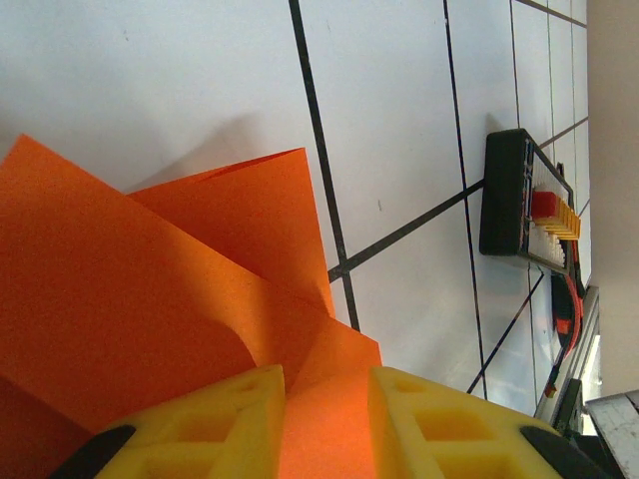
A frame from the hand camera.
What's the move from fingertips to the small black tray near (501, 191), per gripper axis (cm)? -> right by 9.5, up by 0.4, forward by 12.9
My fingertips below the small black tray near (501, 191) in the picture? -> yes
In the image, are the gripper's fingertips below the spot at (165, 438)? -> no
